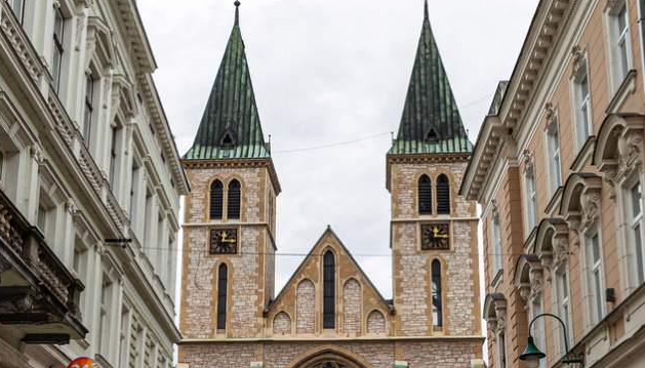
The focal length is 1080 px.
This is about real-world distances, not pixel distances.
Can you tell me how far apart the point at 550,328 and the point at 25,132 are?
37.5ft

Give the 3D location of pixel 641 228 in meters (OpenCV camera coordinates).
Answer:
(4.76, 0.66, 16.11)

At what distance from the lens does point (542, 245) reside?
21.6 metres

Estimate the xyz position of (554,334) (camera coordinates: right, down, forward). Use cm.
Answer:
(471, 306, 2179)

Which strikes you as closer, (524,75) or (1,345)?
(1,345)

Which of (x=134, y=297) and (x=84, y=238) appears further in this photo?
(x=134, y=297)

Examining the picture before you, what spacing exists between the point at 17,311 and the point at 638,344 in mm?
8803

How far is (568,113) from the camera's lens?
20.8m

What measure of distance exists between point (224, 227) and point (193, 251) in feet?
7.69

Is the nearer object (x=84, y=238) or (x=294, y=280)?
(x=84, y=238)

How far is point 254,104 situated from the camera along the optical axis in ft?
230

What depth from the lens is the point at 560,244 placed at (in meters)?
20.6

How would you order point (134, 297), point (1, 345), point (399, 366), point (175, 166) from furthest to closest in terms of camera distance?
point (399, 366)
point (175, 166)
point (134, 297)
point (1, 345)

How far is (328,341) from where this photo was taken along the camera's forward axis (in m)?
59.4

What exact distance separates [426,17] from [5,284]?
63151mm

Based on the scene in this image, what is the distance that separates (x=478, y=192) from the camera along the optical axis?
102 feet

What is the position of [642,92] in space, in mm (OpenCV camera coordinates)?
(4674, -1327, 15880)

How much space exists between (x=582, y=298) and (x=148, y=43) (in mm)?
12130

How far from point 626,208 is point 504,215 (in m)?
9.94

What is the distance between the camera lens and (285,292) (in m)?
61.1

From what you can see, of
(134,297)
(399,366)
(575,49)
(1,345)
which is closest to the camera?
(1,345)

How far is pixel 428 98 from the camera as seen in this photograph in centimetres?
6883

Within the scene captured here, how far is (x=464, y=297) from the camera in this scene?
59406 millimetres
